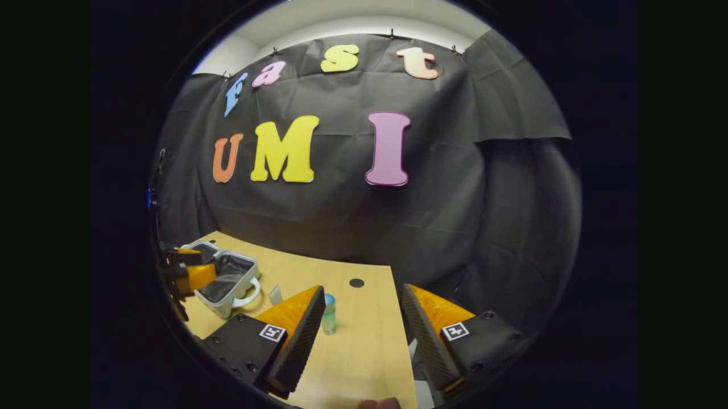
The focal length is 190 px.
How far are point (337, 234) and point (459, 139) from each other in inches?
26.39

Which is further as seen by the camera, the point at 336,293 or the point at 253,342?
the point at 336,293

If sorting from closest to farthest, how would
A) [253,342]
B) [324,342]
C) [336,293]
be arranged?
[253,342], [324,342], [336,293]

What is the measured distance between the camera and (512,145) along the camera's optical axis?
18.97 inches

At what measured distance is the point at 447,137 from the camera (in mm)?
607

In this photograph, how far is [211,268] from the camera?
1.563 ft

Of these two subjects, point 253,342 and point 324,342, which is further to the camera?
point 324,342

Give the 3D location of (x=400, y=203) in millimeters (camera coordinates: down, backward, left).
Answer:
(-81, -694, -144)

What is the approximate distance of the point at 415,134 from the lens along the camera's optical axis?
1.983ft

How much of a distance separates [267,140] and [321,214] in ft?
1.494

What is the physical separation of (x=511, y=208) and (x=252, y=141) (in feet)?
3.730

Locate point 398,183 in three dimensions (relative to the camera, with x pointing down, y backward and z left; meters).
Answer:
(-0.158, -0.660, -0.135)

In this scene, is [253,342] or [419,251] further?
[419,251]

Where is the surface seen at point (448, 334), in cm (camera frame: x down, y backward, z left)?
(5.9, -6.4, -4.0)

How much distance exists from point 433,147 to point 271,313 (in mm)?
732

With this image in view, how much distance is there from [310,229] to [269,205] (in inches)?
9.00

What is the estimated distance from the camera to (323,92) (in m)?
0.586

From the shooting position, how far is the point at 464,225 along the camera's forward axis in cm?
70.5

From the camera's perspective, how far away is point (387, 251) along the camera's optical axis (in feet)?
2.495

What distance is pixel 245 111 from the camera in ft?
2.120

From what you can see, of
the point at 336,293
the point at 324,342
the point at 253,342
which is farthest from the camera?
the point at 336,293

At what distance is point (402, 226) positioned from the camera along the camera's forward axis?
721mm

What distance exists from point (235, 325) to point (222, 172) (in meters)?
1.032
